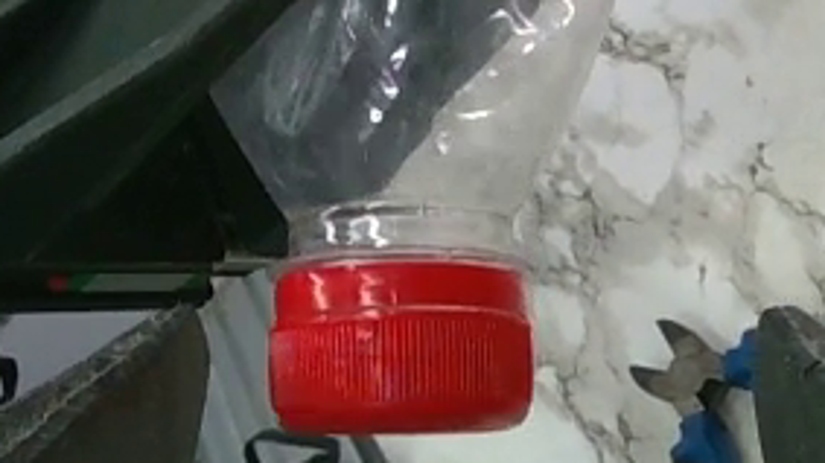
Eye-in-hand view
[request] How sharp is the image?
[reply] Somewhat soft and blurry
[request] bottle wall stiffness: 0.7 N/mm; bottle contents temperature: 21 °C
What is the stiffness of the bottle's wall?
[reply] 0.7 N/mm
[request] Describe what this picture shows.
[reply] A clear plastic bottle with a ridged red cap points downward in front of a white marble-patterned surface, with dark gripper parts at the edges and a blue-handled cutting tool at the lower right.
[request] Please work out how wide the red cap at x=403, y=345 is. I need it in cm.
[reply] Looks like 2 centimeters.
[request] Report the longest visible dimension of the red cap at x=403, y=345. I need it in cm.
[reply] 3 centimeters end to end.
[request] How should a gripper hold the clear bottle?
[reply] Grip it gently but firmly, so the thin plastic doesn't crush or slip.
